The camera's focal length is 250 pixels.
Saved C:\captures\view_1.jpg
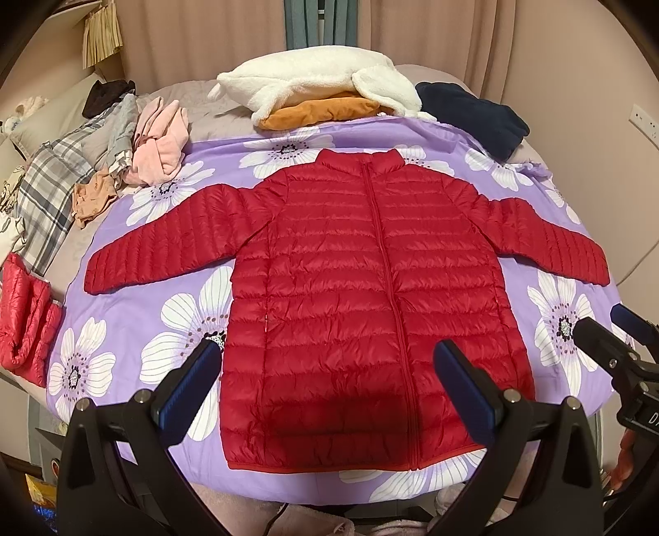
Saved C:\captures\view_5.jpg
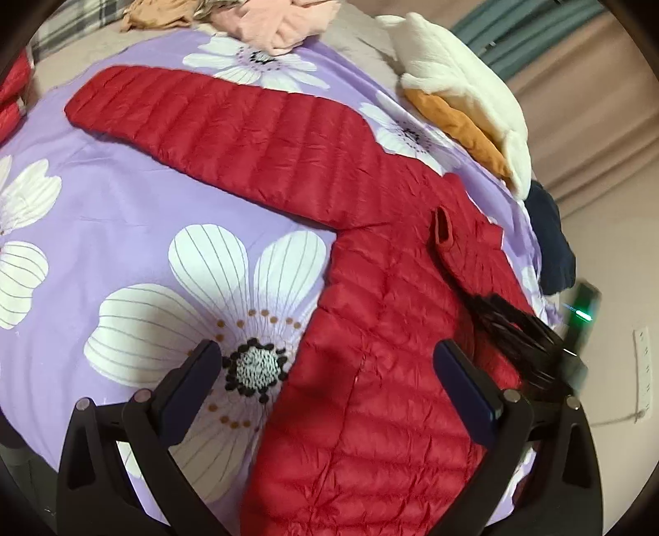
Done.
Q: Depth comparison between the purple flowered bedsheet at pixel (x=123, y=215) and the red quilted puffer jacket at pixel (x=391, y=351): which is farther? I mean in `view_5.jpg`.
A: The red quilted puffer jacket is the farther one.
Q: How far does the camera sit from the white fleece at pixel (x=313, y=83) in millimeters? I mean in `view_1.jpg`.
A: Roughly 501 millimetres from the viewpoint.
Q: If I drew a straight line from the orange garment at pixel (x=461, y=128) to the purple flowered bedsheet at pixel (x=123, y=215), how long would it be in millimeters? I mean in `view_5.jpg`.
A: It's about 573 millimetres.
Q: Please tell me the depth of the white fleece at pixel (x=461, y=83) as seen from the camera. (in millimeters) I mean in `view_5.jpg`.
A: Depth: 356 millimetres.
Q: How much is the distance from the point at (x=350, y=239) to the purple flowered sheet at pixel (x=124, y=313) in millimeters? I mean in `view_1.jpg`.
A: 408 millimetres or so.
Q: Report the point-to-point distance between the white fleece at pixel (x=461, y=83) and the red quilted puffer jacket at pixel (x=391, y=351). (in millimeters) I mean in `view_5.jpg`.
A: Roughly 518 millimetres in a straight line.
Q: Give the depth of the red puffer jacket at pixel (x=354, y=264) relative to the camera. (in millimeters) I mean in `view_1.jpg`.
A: The red puffer jacket at pixel (x=354, y=264) sits about 345 millimetres away.
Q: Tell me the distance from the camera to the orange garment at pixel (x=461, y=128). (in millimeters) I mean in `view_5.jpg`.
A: Depth: 415 millimetres.
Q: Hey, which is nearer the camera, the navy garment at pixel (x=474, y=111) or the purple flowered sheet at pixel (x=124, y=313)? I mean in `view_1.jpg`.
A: The purple flowered sheet, by the look of it.
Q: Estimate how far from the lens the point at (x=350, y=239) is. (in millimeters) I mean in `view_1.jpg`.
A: It's roughly 374 millimetres from the lens.
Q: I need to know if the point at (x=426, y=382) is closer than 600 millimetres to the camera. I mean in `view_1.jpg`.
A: yep
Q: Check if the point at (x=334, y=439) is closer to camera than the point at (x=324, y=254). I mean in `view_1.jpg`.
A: yep
